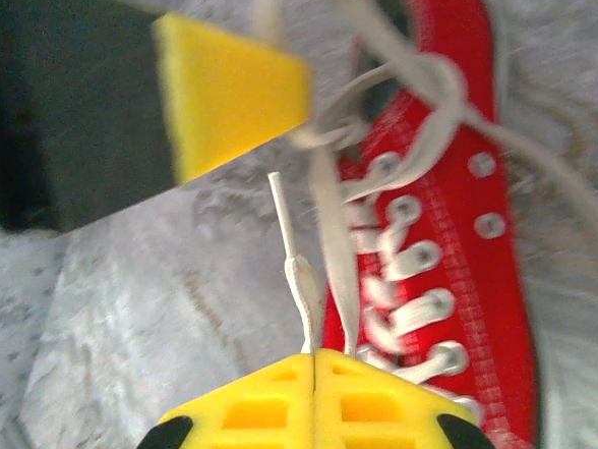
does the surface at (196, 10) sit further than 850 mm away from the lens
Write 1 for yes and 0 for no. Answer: 0
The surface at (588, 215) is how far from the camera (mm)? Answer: About 138 mm.
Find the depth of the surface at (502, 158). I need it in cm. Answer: About 13.4 cm.
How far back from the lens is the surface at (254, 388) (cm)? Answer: About 7.4 cm.
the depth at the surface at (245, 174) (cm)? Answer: About 29.1 cm.
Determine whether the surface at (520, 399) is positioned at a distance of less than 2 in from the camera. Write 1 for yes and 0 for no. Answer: 0
